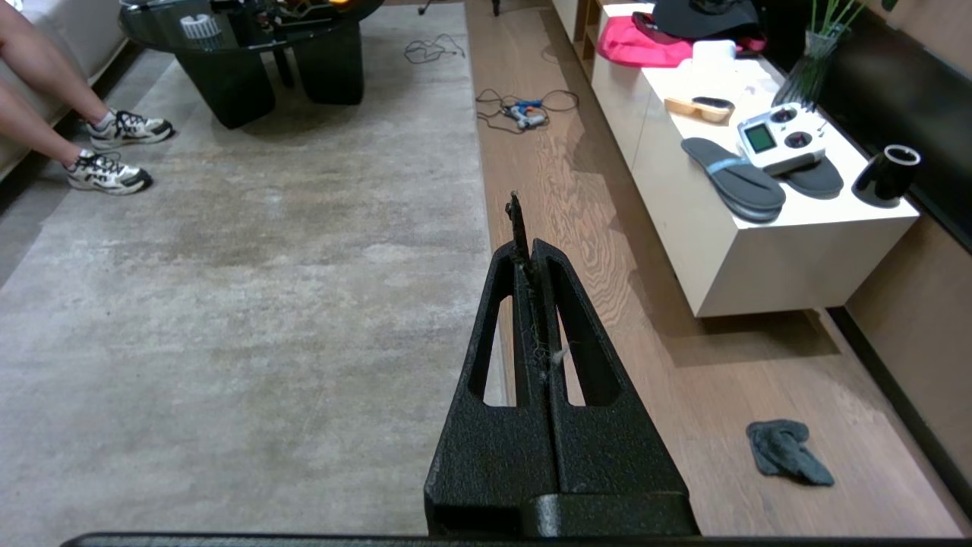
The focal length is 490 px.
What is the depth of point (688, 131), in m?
1.162
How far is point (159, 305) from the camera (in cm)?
134.5
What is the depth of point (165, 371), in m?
1.210
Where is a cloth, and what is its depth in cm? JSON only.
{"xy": [786, 452], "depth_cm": 99.7}
